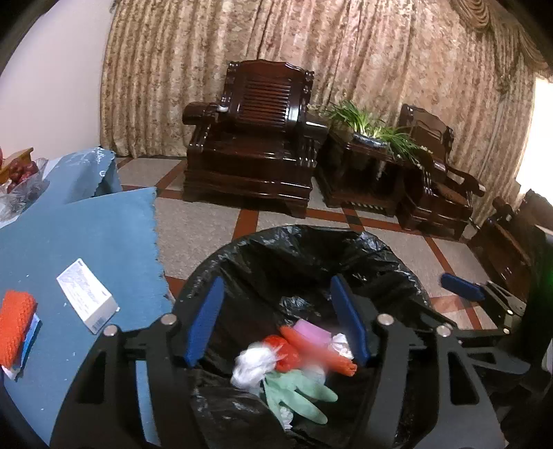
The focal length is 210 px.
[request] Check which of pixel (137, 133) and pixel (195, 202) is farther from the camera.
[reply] Pixel (137, 133).
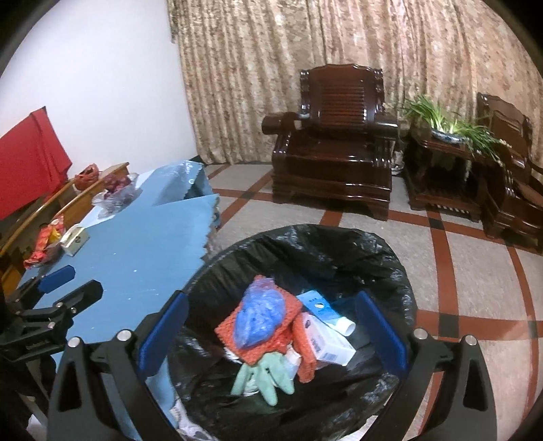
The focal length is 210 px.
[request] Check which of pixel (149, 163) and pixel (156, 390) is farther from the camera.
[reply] Pixel (149, 163).
